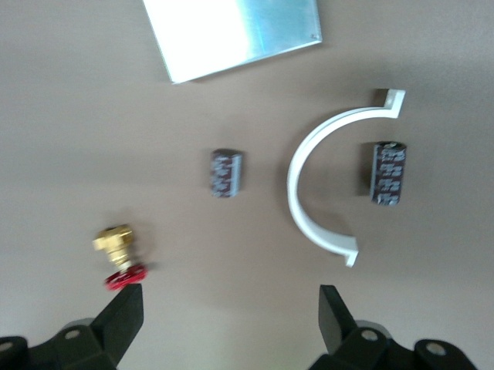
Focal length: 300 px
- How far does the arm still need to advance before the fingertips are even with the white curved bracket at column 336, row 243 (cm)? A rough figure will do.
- Something like 18 cm.
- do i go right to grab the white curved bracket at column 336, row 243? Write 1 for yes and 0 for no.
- 1
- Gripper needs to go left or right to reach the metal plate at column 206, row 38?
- The metal plate at column 206, row 38? left.
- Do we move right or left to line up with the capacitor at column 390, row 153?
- Right, judging by the image.
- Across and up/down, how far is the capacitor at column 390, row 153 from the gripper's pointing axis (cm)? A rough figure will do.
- To line the gripper up with the capacitor at column 390, row 153 in its own frame, it should move 15 cm to the right and 8 cm up.
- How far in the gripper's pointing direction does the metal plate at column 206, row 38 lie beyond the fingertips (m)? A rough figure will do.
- Roughly 0.10 m ahead of the tips.
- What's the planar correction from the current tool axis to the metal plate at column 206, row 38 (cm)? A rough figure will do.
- You'd move 3 cm to the left and 18 cm up.
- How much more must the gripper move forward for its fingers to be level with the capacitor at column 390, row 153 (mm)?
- Estimated 132 mm.
